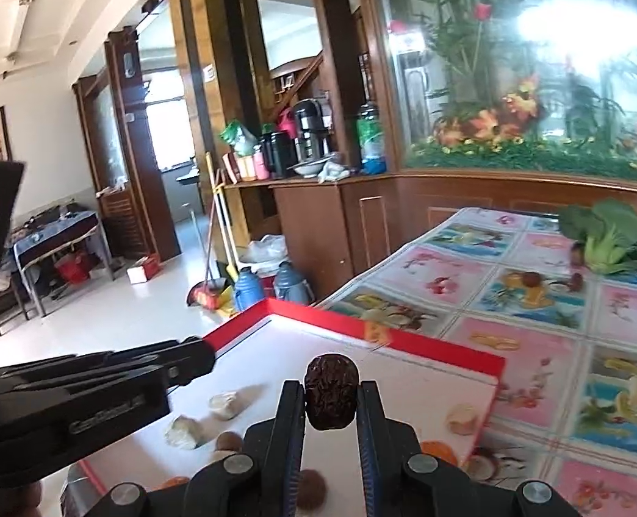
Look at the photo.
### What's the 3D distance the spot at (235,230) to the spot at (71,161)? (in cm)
328

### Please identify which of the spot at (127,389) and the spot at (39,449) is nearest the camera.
spot at (39,449)

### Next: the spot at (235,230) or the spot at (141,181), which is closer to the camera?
spot at (235,230)

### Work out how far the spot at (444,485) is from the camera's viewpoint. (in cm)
7

